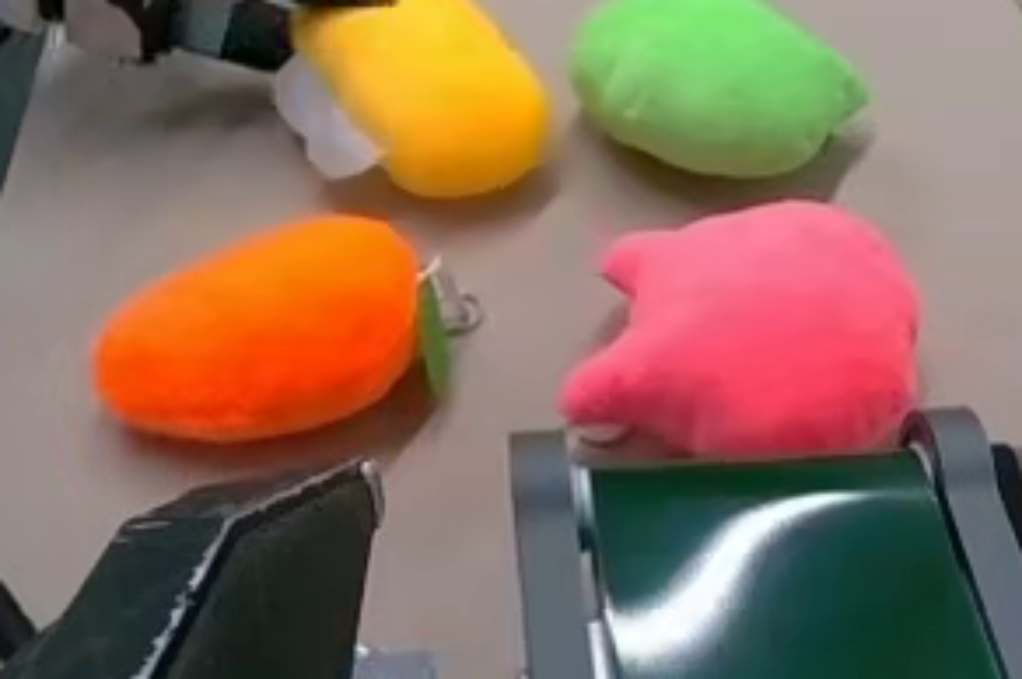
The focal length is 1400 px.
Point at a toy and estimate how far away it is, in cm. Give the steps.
Location: (768, 344)
Edge pixels: (624, 330), (915, 330)
Size in the image = 915 − 624 = 291 px
Actual size ≈ 8.4 cm
Depth = focal length × actual size ÷ size in the image = 1400 × 8.4 ÷ 291 = 40.4 cm
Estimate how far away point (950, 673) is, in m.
0.290
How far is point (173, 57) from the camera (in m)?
0.507
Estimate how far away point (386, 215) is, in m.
0.458
